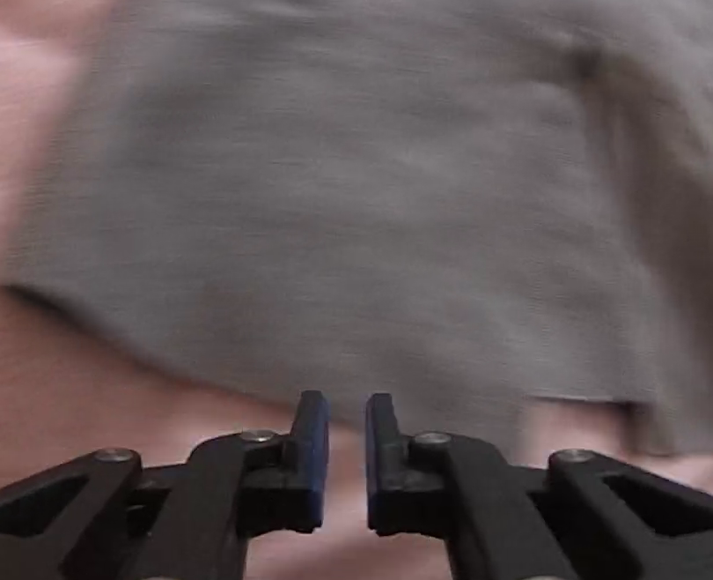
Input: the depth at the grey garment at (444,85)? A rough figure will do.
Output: 25 cm
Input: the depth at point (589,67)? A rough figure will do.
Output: 30 cm
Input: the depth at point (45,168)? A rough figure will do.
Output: 18 cm
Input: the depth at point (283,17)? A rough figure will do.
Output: 23 cm
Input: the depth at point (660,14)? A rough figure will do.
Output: 35 cm
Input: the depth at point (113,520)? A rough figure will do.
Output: 8 cm
